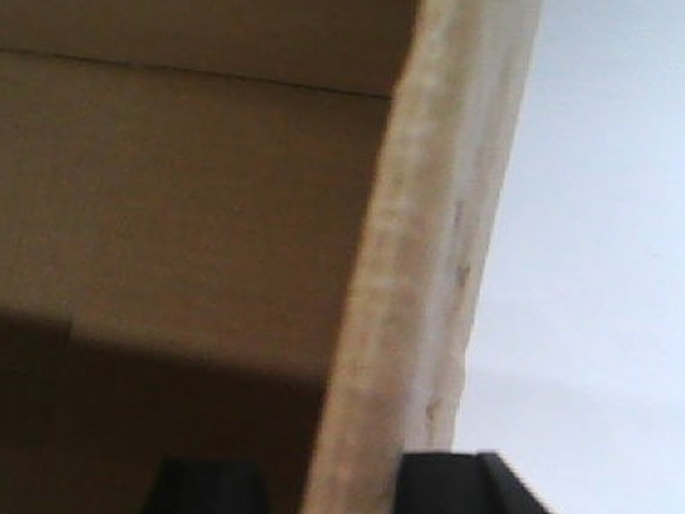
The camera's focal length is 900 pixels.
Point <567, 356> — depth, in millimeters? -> 418mm
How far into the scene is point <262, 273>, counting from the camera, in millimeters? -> 357mm
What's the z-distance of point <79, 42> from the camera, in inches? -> 14.6in
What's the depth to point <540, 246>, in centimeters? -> 44.1cm
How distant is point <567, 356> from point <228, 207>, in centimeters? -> 17.0cm
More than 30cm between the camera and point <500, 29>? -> no
